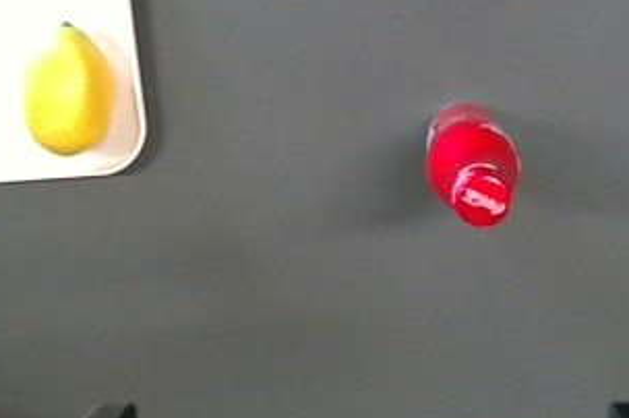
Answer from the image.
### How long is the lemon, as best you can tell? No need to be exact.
roughly 0.08 meters

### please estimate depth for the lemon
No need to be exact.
roughly 0.50 meters

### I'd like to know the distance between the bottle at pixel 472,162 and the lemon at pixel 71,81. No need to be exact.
roughly 0.27 meters

